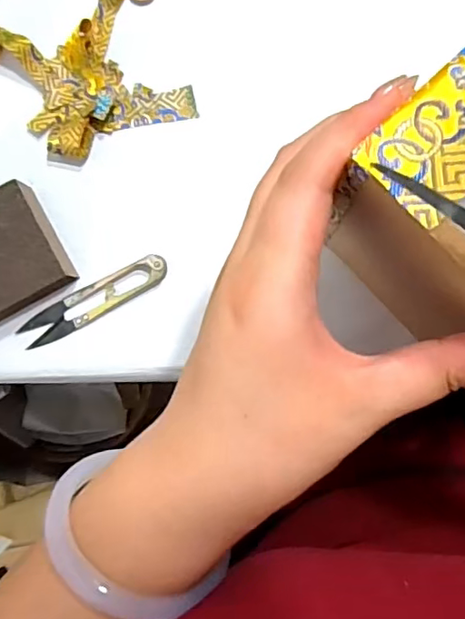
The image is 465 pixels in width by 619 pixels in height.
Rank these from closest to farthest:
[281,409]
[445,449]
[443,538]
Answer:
1. [281,409]
2. [443,538]
3. [445,449]

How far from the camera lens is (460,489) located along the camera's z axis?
0.344m

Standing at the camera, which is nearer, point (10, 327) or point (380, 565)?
point (380, 565)

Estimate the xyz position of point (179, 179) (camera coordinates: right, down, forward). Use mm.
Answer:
(-34, -85, 362)

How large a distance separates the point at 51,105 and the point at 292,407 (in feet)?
0.891

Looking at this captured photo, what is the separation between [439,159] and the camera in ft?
0.569

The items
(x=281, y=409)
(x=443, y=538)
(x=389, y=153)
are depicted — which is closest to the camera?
(x=389, y=153)

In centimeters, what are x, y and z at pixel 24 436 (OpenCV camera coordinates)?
(-28.9, 17.4, 81.1)

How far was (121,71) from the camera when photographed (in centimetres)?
36.4

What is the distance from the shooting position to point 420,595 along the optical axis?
0.690 ft

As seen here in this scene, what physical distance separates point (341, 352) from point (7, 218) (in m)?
0.238

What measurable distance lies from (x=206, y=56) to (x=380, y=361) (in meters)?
0.253

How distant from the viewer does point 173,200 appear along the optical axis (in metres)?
0.363

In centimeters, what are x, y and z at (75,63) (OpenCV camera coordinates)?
(-10.1, -15.9, 36.1)

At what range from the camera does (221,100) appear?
358 millimetres

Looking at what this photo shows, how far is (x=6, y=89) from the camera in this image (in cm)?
36.8

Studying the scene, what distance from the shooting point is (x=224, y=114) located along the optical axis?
357 millimetres

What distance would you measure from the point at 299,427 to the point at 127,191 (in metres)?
0.227

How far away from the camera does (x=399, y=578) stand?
0.219 meters

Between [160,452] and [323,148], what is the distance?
0.132 meters

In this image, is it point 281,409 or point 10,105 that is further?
point 10,105

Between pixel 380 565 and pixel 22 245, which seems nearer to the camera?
pixel 380 565

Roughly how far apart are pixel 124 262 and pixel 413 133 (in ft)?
0.754
